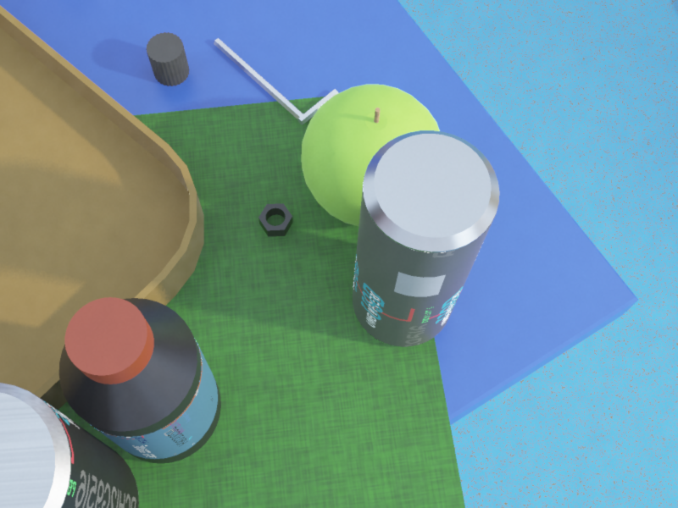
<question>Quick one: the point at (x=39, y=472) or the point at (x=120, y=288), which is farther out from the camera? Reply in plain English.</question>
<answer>Of the point at (x=120, y=288) and the point at (x=39, y=472), the more remote from the camera is the point at (x=120, y=288).</answer>
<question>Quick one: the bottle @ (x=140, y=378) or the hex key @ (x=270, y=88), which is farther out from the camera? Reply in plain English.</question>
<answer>Of the hex key @ (x=270, y=88) and the bottle @ (x=140, y=378), the more remote from the camera is the hex key.</answer>
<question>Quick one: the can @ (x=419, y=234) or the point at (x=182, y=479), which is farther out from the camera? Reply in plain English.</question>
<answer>Of the point at (x=182, y=479) and the can @ (x=419, y=234), the more remote from the camera is the point at (x=182, y=479).</answer>
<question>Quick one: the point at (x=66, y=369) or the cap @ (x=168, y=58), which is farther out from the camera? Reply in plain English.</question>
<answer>Of the cap @ (x=168, y=58) and the point at (x=66, y=369), the more remote from the camera is the cap @ (x=168, y=58).</answer>
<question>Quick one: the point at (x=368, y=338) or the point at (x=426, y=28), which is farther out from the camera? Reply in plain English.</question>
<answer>Of the point at (x=426, y=28) and the point at (x=368, y=338), the more remote from the camera is the point at (x=426, y=28).</answer>
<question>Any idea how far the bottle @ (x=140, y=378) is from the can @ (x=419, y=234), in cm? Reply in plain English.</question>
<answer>The actual distance between the bottle @ (x=140, y=378) and the can @ (x=419, y=234) is close to 12.0 cm.</answer>
